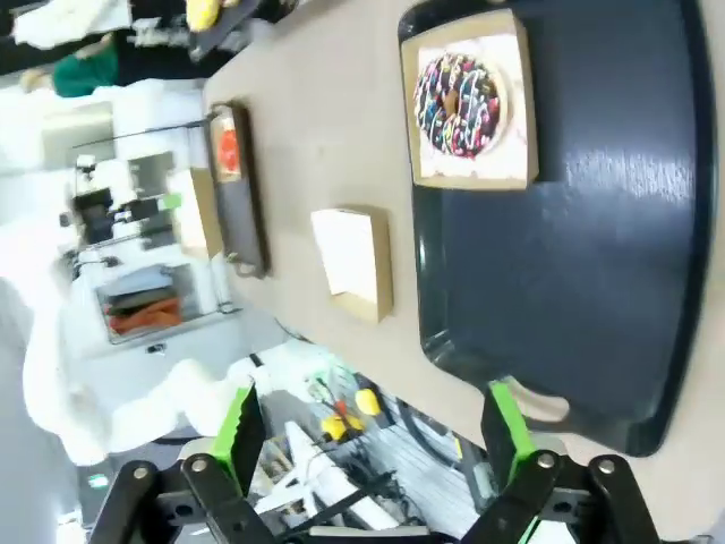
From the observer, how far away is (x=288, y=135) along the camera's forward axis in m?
0.641

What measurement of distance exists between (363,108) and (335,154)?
0.092 metres

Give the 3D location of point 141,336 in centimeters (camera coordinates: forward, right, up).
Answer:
(381.6, -236.4, -57.1)

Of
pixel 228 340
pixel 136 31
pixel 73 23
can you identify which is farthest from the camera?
pixel 228 340

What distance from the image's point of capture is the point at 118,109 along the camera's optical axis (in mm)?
3286

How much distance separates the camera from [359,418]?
1002 millimetres

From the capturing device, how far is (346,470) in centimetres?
110.9

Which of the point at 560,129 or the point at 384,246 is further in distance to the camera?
the point at 384,246

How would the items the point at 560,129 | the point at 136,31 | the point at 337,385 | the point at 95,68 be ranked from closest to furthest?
the point at 560,129 → the point at 337,385 → the point at 95,68 → the point at 136,31

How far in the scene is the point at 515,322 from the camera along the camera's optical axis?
0.370 meters

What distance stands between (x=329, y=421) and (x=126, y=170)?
3.654 m

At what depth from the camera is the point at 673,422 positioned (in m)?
0.255

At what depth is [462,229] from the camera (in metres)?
0.395

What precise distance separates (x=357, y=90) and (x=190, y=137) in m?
3.987

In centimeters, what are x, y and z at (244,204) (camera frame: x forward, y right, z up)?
(84.0, -26.4, 16.3)

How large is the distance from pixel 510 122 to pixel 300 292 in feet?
1.786

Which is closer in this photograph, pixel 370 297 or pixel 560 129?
pixel 560 129

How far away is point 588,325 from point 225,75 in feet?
2.847

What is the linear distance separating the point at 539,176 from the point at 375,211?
23.7 centimetres

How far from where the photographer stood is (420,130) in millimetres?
358

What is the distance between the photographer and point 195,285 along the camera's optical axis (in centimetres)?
406.8

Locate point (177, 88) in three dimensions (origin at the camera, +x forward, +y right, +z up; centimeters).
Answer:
(357.4, -194.8, 196.2)

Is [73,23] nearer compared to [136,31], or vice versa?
[73,23]
